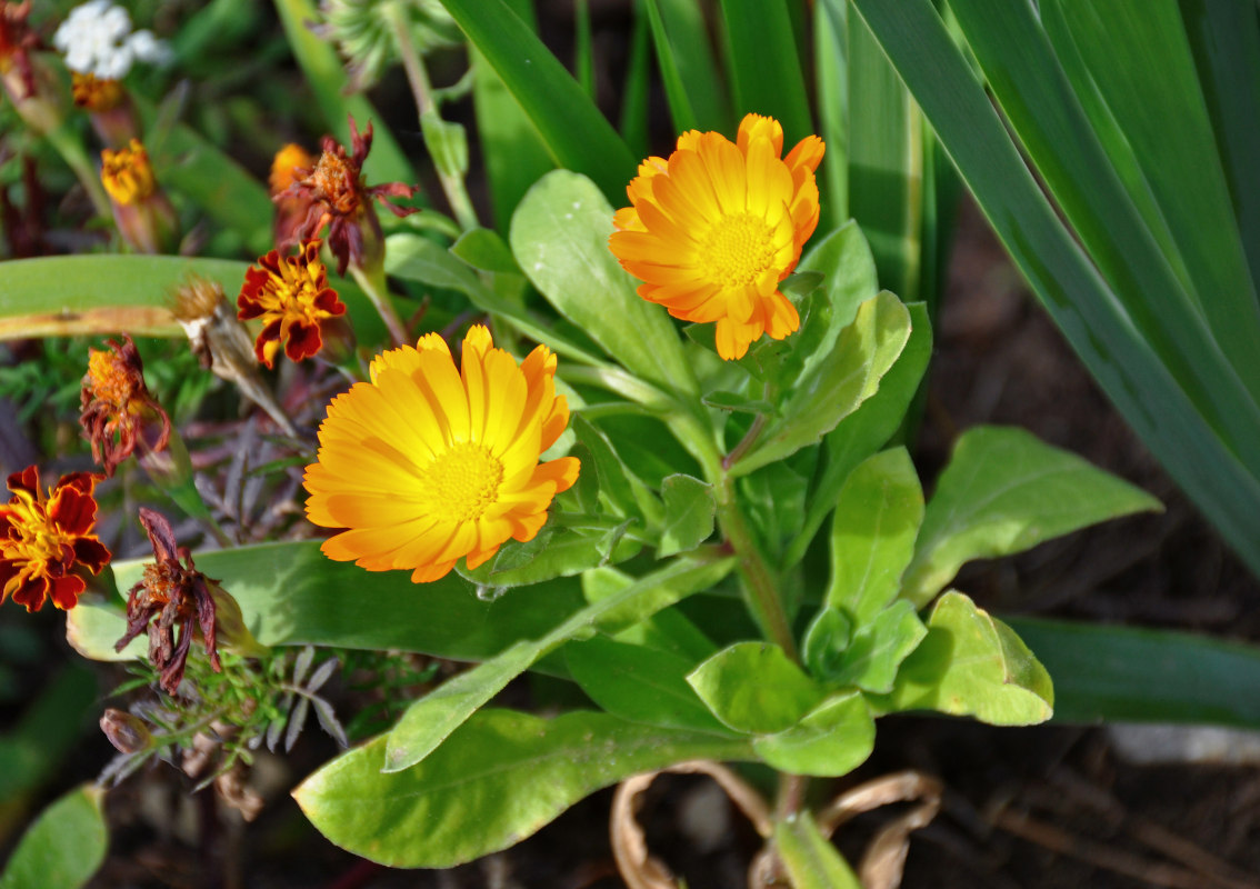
> i need the depth for the orange calendula flower at 439,457
Give it in cm.
30.0 centimeters
> What's the depth to the dried brown flower head at 170,605? Give it in cm.
29.7 centimeters
> How long is the dried brown flower head at 170,605 in reality? Give it in cm.
3.4 centimeters
> Jaw opening for the orange calendula flower at 439,457? Give it in cm.
5.2 centimeters
> distance camera the flower center disc at 462,482
Give it in cm.
29.5 centimeters
> How wide is the flower center disc at 462,482, for grasping purposes? Give it in cm.
1.5 centimeters
> Find the true width of the green stem at 753,570. Give it in cm.
0.6 centimeters
